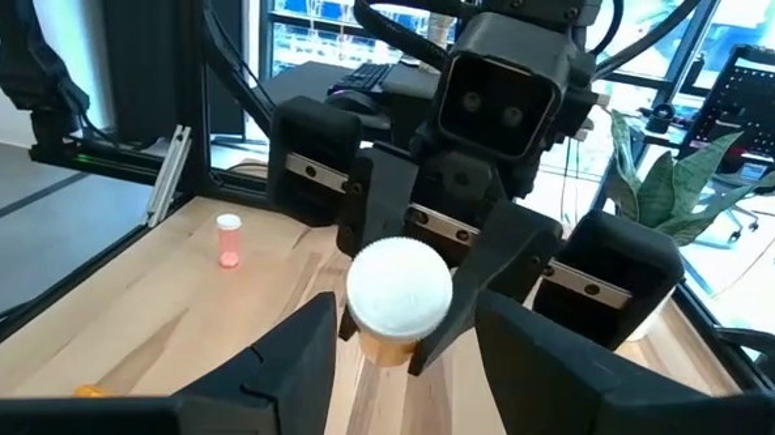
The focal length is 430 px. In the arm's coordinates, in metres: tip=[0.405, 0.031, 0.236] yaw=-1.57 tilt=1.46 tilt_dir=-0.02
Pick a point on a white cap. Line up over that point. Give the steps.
White cap: at (396, 294)
Going straight down, the gripper lands at: (414, 307)
Gap right in the picture ≈ -0.006 m
Gap up in the picture ≈ -0.003 m
Picture right, in the arm's axes = (cos(yaw), sin(yaw)) = (cos(-1.57), sin(-1.57)) = (0.001, -1.000)
Picture up, in the arm's axes = (-sin(yaw), cos(yaw)) = (1.000, 0.001)
Move = gap right × picture right + gap up × picture up = -0.006 × (0.001, -1.000) + (-0.003) × (1.000, 0.001) = (-0.003, 0.006) m
Goal = tip + move = (0.405, 0.031) + (-0.003, 0.006) = (0.402, 0.037) m
Distance to move = √((-0.003)² + 0.006²) = 0.007 m
Lined up already (within 0.02 m)? 0.007 < 0.02, so yes
